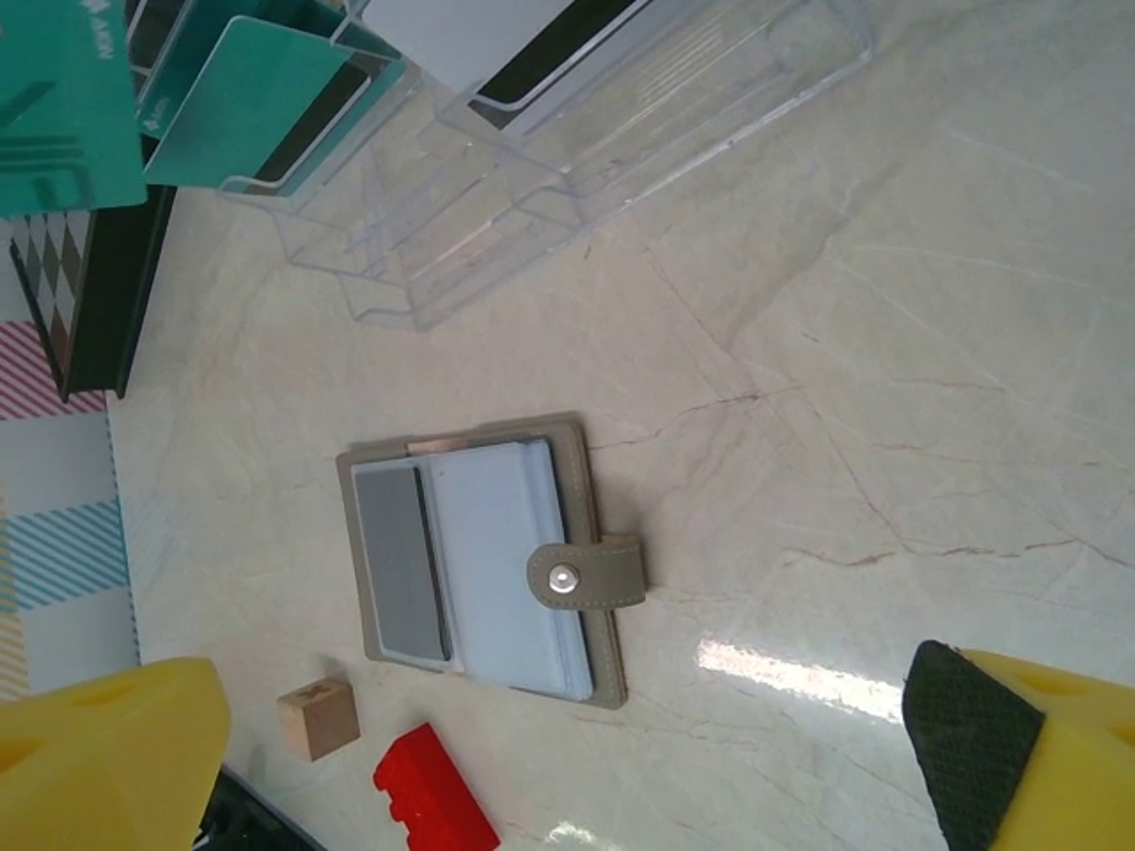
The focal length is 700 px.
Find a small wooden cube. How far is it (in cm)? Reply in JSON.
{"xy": [316, 713], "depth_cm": 36.5}
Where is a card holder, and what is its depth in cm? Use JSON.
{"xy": [580, 575], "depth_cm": 22.4}
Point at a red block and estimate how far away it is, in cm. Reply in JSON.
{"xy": [431, 798], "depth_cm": 31.0}
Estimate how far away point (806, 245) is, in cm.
18.5
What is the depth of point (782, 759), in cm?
20.8
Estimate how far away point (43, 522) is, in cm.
63.6
